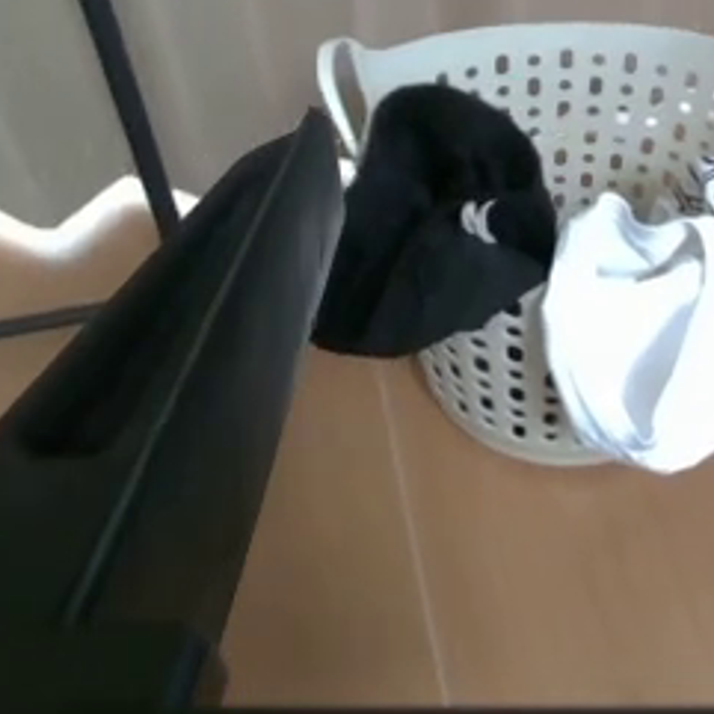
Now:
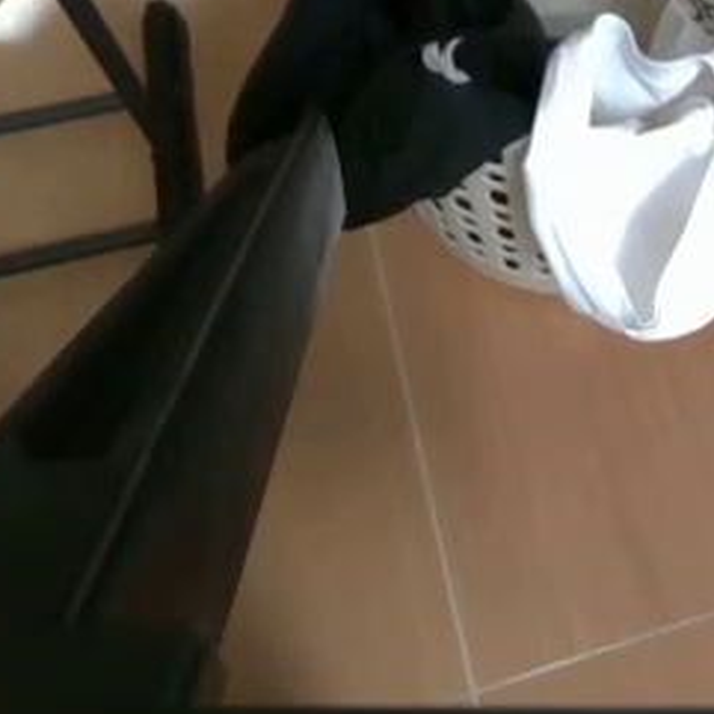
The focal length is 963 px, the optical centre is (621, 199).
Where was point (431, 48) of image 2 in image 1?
[469, 207]
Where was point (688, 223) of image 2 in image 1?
[679, 359]
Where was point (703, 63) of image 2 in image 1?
[689, 226]
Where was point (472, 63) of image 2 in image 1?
[500, 228]
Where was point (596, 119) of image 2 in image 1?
[602, 273]
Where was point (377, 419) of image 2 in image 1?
[389, 583]
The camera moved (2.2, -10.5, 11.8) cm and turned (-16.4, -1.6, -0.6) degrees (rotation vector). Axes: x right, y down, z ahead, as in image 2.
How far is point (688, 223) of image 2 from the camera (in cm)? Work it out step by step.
In image 1: (679, 359)
Lens distortion: small
With the camera's turn undone = (679, 359) rotated by (16.4, 1.6, 0.6) degrees = (706, 82)
Parallax in y = 82 - 223 = -141 px
Pixels from centre = 82 - 199 = -117 px
Depth = (focal length · move down - pixels from centre · move ahead) / parallax = (963 · (-10.5) - (-117) · 11.8) / (-141) = (-10111.5 - (-1380.6)) / (-141) = -8730.9 / (-141) = 61.9 cm
